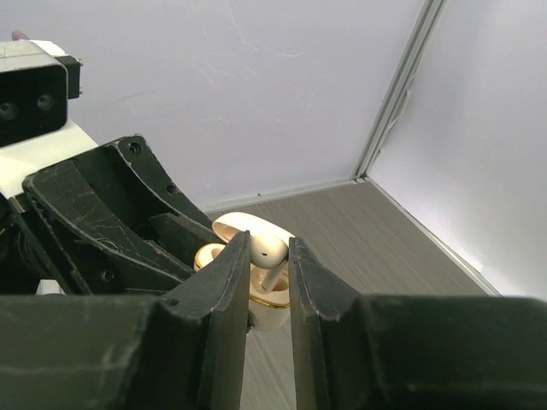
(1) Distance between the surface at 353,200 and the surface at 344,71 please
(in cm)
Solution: 29.6 cm
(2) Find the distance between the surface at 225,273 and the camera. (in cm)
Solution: 9.7 cm
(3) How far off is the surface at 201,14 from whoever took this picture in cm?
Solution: 50.3 cm
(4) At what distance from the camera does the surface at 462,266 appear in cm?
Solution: 70.9 cm
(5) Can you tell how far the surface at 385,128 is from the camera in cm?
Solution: 86.8 cm
